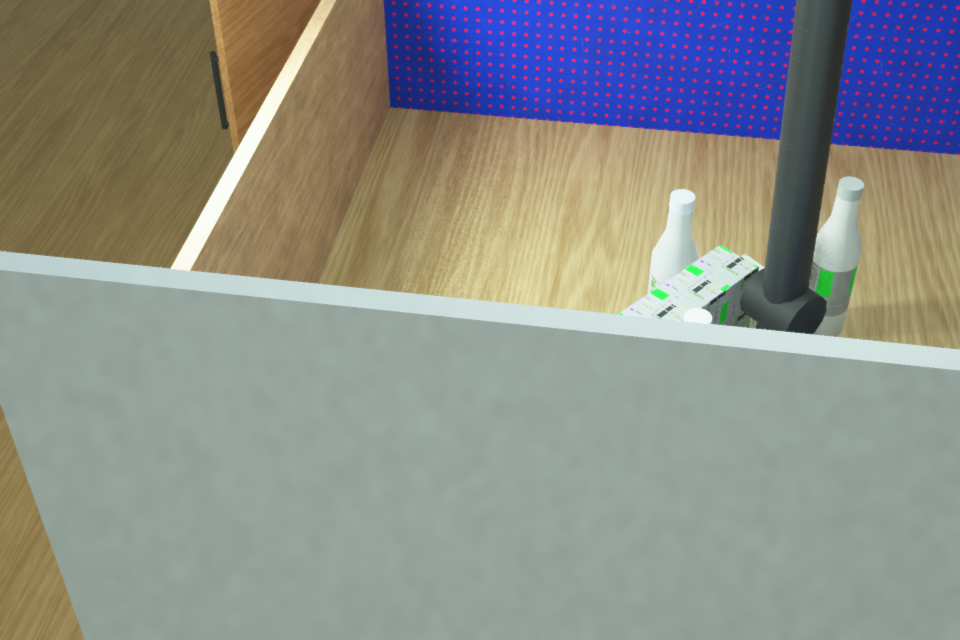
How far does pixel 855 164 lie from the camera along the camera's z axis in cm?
200.9

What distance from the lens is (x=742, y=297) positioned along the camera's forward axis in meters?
1.467

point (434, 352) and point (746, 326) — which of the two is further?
point (746, 326)

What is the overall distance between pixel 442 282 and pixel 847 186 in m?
0.566

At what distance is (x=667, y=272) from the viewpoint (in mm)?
1595

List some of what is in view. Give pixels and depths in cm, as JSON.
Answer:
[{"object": "bottle", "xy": [838, 256], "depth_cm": 160.8}]

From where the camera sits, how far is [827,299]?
165.4 centimetres

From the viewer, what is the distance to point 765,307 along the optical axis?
4.733 ft

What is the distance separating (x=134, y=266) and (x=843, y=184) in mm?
977

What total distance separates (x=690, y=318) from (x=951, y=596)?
1.637ft

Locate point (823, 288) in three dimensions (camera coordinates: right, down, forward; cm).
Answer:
(44.5, -4.1, 164.6)

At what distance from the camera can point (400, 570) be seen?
1033 mm

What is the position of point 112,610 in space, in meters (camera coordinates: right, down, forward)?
(-0.330, 0.261, 1.142)

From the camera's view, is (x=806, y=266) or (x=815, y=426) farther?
(x=806, y=266)

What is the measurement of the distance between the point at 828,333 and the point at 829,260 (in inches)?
4.81

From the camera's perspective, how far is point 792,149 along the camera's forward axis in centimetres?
129.0

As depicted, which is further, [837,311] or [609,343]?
[837,311]

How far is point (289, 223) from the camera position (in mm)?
1630
